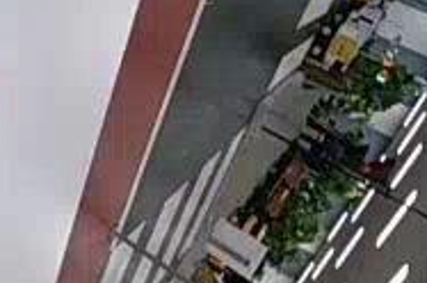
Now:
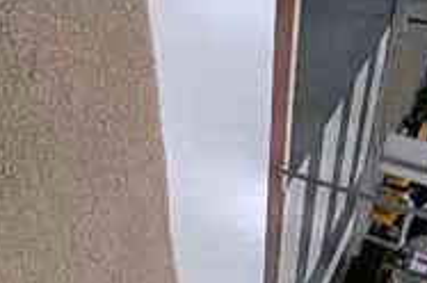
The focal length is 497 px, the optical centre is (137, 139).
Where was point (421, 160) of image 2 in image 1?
[239, 250]
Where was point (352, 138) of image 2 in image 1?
[188, 214]
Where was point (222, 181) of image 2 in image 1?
out of view
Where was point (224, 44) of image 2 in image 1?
[35, 198]
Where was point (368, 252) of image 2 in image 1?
out of view
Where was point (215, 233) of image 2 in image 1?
out of view
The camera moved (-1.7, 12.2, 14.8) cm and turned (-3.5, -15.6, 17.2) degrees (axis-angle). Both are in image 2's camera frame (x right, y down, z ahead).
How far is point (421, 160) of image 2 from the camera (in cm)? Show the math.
Same point in image 1: (239, 250)
Lens distortion: small
With the camera's turn undone = (239, 250) rotated by (3.5, 15.6, -17.2) degrees = (416, 169)
Shift in y = 169 - 160 = 9 px, too small to triangulate
Depth by eye ≈ 710.2 cm
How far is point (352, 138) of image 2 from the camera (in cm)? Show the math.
Same point in image 1: (188, 214)
Lens distortion: small
With the camera's turn undone = (188, 214) rotated by (3.5, 15.6, -17.2) degrees = (347, 147)
Shift in y = 147 - 138 = 9 px, too small to triangulate
Depth by eye ≈ 588.7 cm
